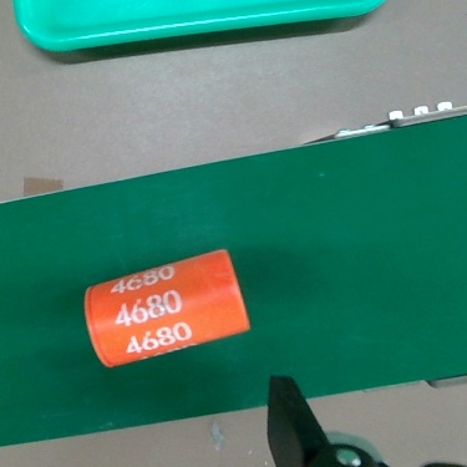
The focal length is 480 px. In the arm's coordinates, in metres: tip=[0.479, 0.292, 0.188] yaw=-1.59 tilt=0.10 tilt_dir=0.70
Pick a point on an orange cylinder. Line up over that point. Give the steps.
Orange cylinder: pixel (163, 308)
Going straight down, the gripper lands at: (143, 348)
Gap right in the picture ≈ 0.009 m
Gap up in the picture ≈ 0.017 m
Picture right, in the arm's axes = (cos(yaw), sin(yaw)) = (cos(-1.59), sin(-1.59)) = (-0.019, -1.000)
Picture up, in the arm's axes = (-sin(yaw), cos(yaw)) = (1.000, -0.019)
Move = gap right * picture right + gap up * picture up = 0.009 * (-0.019, -1.000) + 0.017 * (1.000, -0.019) = (0.017, -0.009) m
New position = tip + move = (0.479, 0.292) + (0.017, -0.009) = (0.496, 0.283) m
Length of the move = sqrt(0.017^2 + (-0.009)^2) = 0.019 m
Lined up to begin with (within 0.02 m)? 0.019 < 0.02, so yes
